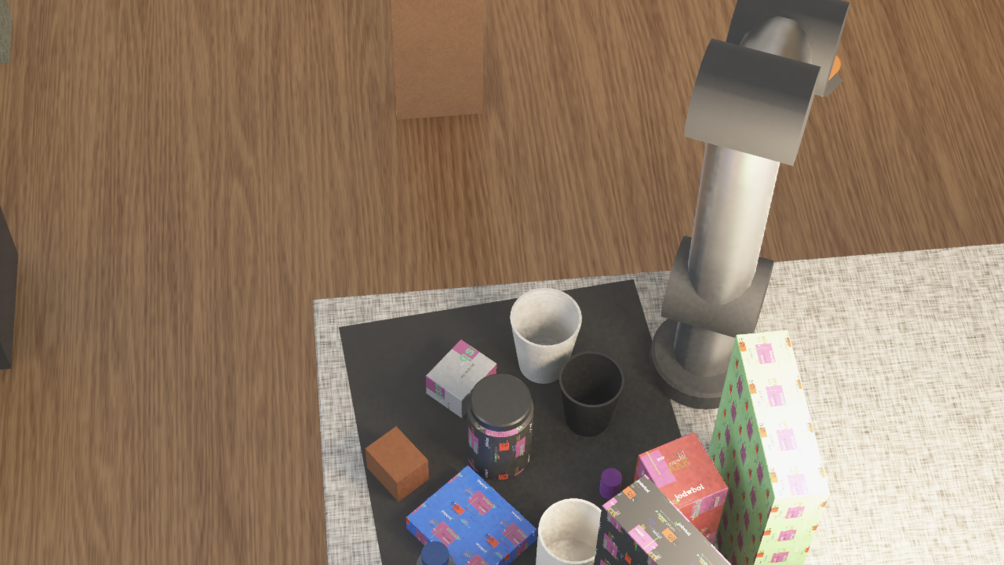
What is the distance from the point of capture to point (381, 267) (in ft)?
10.56

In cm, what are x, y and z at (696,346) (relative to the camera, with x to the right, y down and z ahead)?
(23.0, 7.5, 202.4)

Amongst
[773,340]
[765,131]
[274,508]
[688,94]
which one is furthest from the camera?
[688,94]

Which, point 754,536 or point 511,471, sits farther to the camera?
point 511,471

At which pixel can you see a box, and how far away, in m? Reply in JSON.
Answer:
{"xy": [766, 456], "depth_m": 1.699}

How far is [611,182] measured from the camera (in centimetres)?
334.4

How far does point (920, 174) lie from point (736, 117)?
186.3cm

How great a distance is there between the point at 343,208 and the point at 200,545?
74.1 centimetres

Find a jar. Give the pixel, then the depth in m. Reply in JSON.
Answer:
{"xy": [500, 426], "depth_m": 1.924}

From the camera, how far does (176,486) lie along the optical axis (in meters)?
2.95

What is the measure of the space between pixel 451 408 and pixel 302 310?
1136 mm

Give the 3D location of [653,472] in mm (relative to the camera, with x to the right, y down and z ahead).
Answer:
(159, 198, 1799)

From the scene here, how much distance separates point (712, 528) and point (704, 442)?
0.703 ft

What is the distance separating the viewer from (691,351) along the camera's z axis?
6.691ft

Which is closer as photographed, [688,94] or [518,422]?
[518,422]

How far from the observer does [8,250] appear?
313.1 centimetres

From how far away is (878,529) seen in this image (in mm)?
1999

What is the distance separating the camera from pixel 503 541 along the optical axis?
1949mm

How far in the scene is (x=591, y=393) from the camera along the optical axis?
2.08 meters
